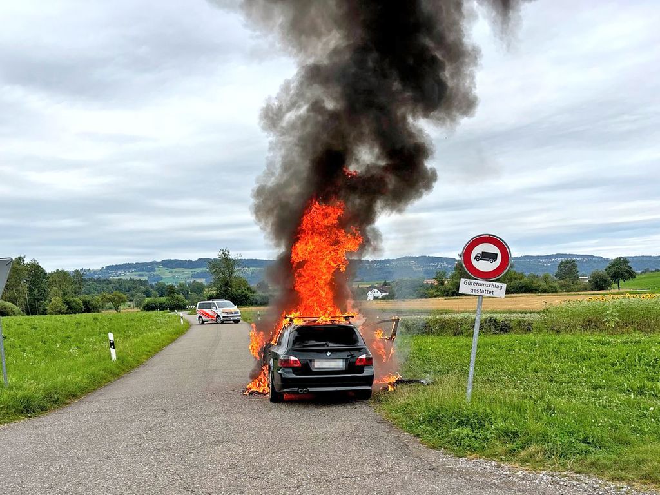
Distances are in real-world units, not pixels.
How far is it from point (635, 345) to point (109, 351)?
15380 mm

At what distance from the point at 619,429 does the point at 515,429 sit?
125 centimetres

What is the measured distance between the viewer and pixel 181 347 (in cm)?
2269

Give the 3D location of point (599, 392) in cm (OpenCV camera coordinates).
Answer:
(460, 247, 955)

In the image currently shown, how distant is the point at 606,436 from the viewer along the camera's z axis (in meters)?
6.12

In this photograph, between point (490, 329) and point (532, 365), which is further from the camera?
point (490, 329)

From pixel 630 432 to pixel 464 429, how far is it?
1.88 m

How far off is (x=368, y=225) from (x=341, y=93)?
126 inches

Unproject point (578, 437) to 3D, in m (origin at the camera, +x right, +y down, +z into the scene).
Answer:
(2.70, 2.07, 6.08)

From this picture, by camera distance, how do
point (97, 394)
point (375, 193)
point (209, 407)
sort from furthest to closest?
point (375, 193) > point (97, 394) > point (209, 407)

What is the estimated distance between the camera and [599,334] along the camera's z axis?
20.5 meters

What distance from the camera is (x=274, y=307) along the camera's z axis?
13414mm

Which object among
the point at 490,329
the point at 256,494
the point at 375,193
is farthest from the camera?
the point at 490,329

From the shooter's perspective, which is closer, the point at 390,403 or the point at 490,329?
the point at 390,403

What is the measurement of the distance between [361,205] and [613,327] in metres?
13.6

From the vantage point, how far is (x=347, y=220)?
13.4 metres

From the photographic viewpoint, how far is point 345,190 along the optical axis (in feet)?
44.4

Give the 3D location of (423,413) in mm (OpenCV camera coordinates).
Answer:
(1244, 2217, 7480)

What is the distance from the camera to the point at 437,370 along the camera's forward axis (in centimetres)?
1243

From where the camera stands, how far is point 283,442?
267 inches

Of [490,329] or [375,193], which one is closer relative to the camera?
[375,193]

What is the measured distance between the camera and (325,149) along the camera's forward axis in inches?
532

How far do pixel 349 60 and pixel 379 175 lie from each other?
110 inches
